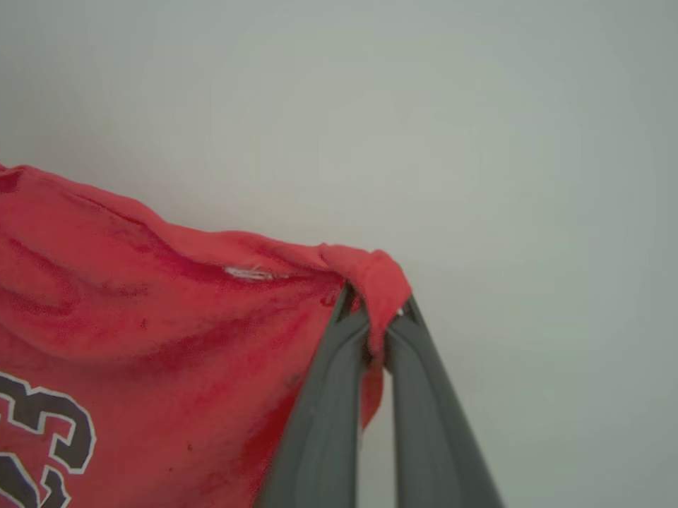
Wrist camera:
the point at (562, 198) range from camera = 10 in.
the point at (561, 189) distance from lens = 10 in.
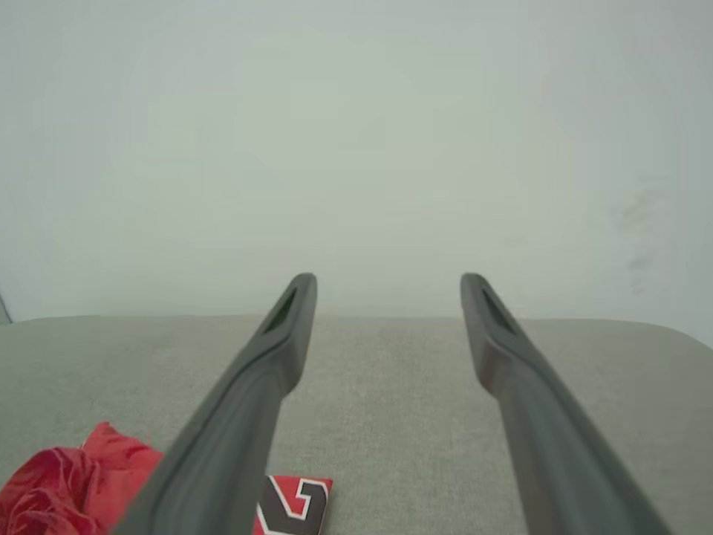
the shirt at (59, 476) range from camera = 10 in.
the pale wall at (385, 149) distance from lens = 24 in.
